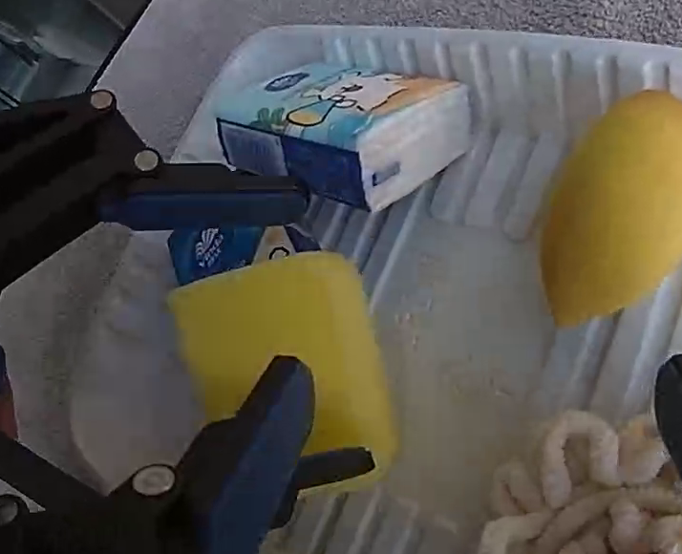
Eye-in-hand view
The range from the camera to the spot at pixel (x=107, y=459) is 21.0 cm.
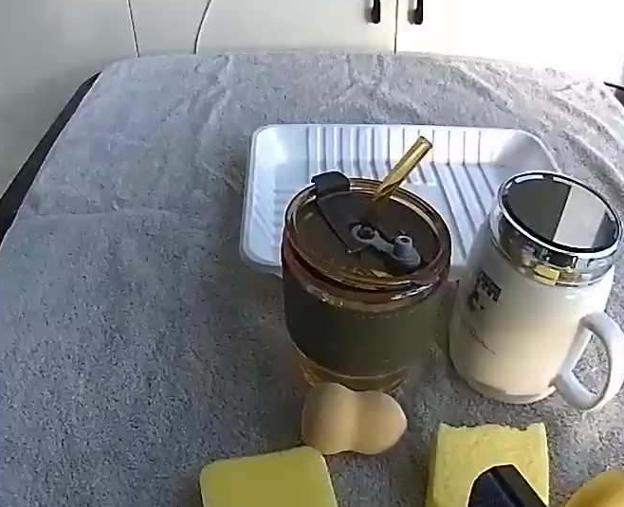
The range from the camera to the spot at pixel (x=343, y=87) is 66.4 cm.
